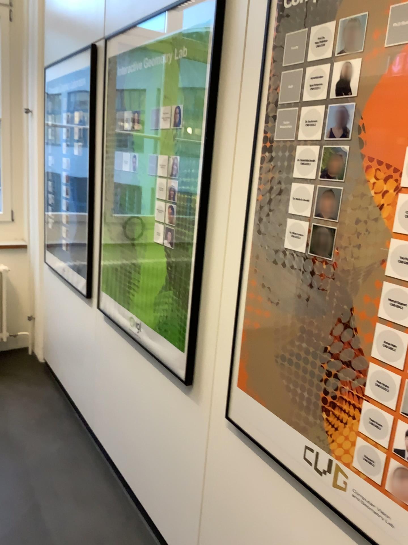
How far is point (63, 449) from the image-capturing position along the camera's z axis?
100.0 inches

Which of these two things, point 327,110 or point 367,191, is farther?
point 327,110

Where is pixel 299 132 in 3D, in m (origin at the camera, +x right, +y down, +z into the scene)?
(0.23, -0.32, 1.10)

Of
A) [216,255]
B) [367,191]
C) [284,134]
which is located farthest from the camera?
[216,255]

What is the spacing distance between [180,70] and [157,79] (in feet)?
0.58

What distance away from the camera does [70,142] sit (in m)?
2.67

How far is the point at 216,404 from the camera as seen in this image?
4.99 ft

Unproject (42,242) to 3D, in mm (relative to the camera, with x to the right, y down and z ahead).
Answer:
(-1205, -178, 3420)

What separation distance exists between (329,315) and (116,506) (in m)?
1.65

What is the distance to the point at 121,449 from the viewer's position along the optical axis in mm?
2291

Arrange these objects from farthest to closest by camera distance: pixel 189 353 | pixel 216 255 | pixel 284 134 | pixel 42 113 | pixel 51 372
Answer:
pixel 51 372
pixel 42 113
pixel 189 353
pixel 216 255
pixel 284 134

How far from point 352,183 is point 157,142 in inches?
38.1

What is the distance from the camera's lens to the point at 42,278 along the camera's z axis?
11.5ft

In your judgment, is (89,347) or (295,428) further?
(89,347)

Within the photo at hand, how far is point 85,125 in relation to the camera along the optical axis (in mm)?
2426

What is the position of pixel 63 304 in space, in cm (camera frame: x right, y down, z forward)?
(-93, 25, 305)

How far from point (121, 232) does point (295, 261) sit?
1167 millimetres

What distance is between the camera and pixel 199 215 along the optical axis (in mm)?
1506

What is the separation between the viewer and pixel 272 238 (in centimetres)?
121

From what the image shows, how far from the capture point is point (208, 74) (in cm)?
142

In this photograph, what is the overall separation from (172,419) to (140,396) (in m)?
0.30

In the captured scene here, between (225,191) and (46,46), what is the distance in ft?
7.57

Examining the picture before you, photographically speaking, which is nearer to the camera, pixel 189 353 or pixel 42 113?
pixel 189 353
